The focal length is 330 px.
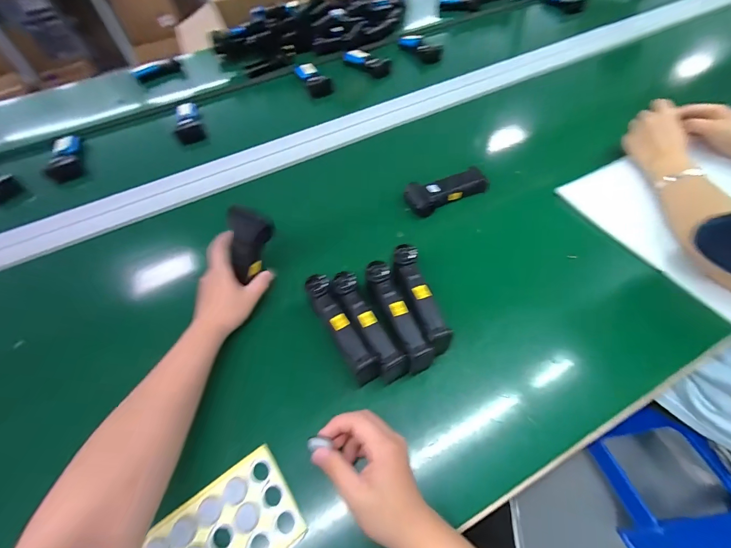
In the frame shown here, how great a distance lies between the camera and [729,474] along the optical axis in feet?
1.94

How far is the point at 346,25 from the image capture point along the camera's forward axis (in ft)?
3.27

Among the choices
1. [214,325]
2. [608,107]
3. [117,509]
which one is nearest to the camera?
[117,509]

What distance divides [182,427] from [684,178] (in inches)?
30.99

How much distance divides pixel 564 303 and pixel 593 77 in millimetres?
1690

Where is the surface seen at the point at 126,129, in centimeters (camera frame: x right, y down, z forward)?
(-66.2, -39.9, 90.8)

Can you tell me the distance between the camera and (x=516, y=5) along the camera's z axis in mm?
1137

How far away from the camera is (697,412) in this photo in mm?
542

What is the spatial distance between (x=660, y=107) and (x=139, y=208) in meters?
1.01

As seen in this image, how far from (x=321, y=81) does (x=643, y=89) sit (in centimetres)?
202.3

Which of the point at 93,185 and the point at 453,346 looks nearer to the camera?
the point at 453,346

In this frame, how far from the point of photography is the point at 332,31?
1.01 meters

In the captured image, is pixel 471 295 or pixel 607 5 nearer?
pixel 471 295

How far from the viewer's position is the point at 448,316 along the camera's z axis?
606 mm

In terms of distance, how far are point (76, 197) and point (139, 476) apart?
81.8 centimetres

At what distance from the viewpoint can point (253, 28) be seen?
96.8cm

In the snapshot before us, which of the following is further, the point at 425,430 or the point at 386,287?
the point at 425,430

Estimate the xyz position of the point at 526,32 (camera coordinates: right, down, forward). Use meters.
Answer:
(0.590, -0.881, 1.194)

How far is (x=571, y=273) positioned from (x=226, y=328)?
0.56 meters

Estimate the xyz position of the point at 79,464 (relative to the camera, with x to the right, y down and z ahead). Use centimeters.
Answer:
(-26.3, 17.6, 30.1)

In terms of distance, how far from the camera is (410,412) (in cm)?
63.5

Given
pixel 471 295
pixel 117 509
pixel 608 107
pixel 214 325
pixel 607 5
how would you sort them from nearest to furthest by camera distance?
pixel 117 509, pixel 214 325, pixel 471 295, pixel 607 5, pixel 608 107

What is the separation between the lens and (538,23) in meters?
1.18
